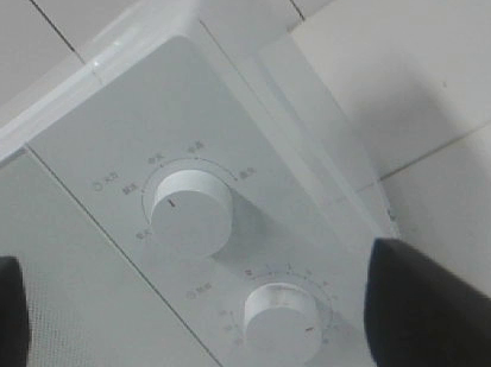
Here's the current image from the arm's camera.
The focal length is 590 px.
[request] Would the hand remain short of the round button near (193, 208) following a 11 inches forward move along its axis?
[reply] no
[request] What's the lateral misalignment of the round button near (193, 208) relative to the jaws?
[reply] right by 0.3 inches
